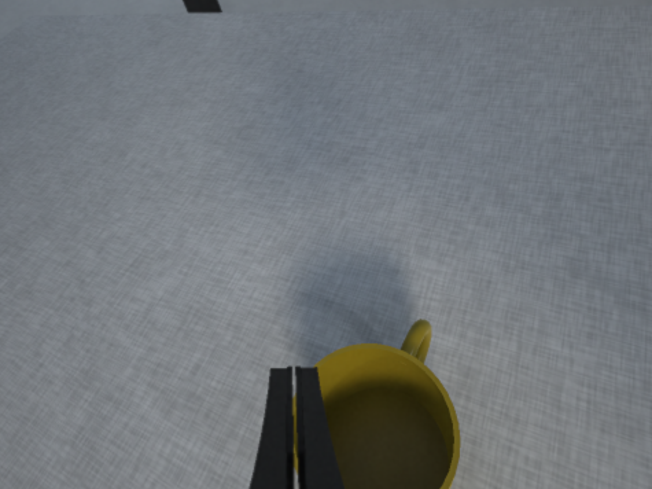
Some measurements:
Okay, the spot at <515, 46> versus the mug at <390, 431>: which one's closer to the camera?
the mug at <390, 431>
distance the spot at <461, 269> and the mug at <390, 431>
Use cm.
14.5 centimetres
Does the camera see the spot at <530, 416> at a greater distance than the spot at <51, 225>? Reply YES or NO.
NO
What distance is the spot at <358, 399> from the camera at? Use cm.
32.3 centimetres
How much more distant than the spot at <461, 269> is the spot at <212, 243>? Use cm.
6.8 centimetres
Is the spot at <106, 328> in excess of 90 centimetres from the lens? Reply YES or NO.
NO
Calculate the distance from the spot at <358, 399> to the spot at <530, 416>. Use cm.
11.5 centimetres
